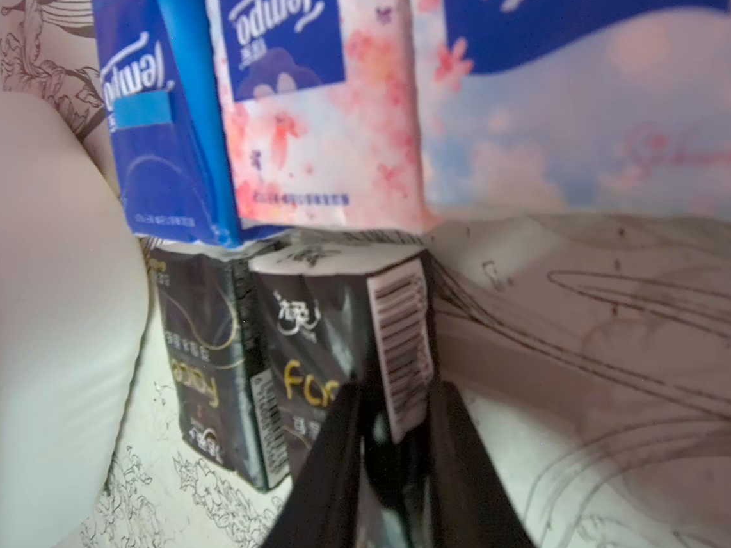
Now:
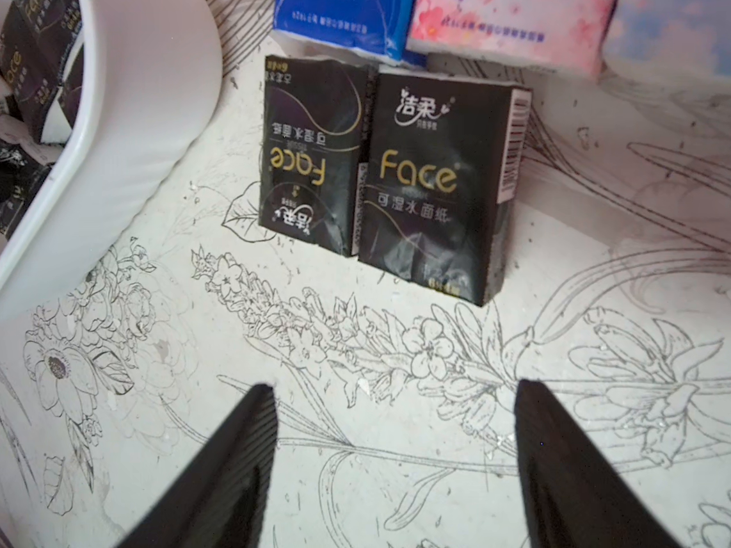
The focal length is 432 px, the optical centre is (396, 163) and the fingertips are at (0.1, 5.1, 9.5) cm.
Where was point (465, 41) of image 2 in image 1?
[278, 217]
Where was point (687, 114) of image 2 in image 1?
[607, 220]
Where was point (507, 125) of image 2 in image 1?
[375, 329]
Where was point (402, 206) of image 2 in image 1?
[318, 433]
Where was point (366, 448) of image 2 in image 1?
out of view
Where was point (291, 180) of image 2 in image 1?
[193, 398]
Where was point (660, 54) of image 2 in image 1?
[483, 195]
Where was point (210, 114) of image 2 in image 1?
[146, 310]
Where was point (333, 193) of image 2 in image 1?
[229, 417]
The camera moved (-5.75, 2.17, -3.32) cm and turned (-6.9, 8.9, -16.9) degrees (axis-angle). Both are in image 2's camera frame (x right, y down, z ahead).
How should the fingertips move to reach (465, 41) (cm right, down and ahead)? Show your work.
Same point in image 1: (278, 217)
Lens distortion: small
With the camera's turn undone = (278, 217) rotated by (6.9, -8.9, 16.9) degrees = (200, 118)
Disparity in x = 200 - 465 = -265 px
Pixels from centre = 200 - 396 = -196 px
Depth = (focal length * move right - pixels from centre * move ahead) / disparity = (432 * (-5.75) - (-196) * (-3.32)) / (-265) = (-2484 - 650.72) / (-265) = -3134.72 / (-265) = 11.8 cm
Right of the camera ~ 1.9 cm
Down from the camera ~ -3.1 cm
From the fingertips = (right, down, depth) - fingertips = (1.9, -3.1, 11.8) - (0.1, 5.1, 9.5) = (1.8, -8.2, 2.3) cm
Would the fingertips close on that exact spot? no
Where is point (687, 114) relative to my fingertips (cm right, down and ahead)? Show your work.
Same point in image 1: (607, 220)
Lens distortion: small
With the camera's turn undone = (607, 220) rotated by (6.9, -8.9, 16.9) degrees = (511, 212)
Disparity in x = 511 - 687 = -176 px
Pixels from centre = 511 - 396 = 115 px
Depth = (focal length * move right - pixels from centre * move ahead) / disparity = (432 * (-5.75) - 115 * (-3.32)) / (-176) = (-2484 - (-381.8)) / (-176) = -2102.2 / (-176) = 11.9 cm
Right of the camera = (x - centre x) * depth / focal length = (687 - 396) * 11.9 / 432 = 8.0 cm
Down from the camera = (y - centre y) * depth / focal length = (114 - 163) * 11.9 / 432 = -1.3 cm
From the fingertips = (right, down, depth) - fingertips = (8.0, -1.3, 11.9) - (0.1, 5.1, 9.5) = (7.9, -6.4, 2.4) cm
Would the fingertips close on that exact spot? no
